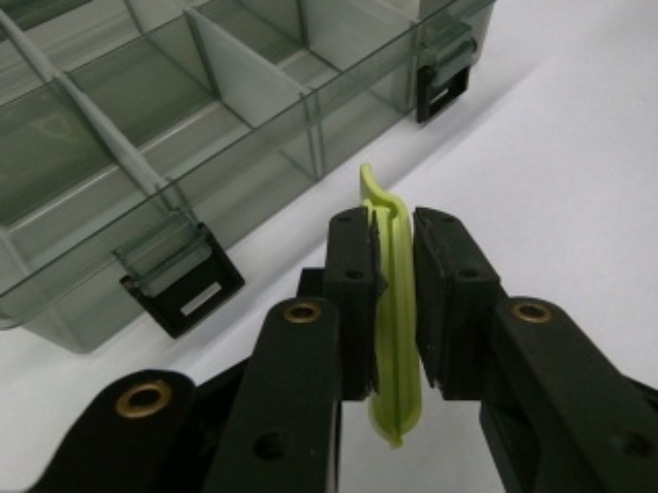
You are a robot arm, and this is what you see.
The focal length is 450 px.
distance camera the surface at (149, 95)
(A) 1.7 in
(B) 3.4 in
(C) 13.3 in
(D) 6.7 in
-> (D)
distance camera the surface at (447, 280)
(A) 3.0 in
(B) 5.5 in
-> (A)
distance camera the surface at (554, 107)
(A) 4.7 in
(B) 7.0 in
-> (B)
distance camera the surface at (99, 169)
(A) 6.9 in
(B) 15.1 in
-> (A)
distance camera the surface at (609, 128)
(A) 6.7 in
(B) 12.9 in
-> (A)
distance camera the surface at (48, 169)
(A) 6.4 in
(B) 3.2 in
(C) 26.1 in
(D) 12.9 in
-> (A)
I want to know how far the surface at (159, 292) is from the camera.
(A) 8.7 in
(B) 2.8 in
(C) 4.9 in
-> (C)
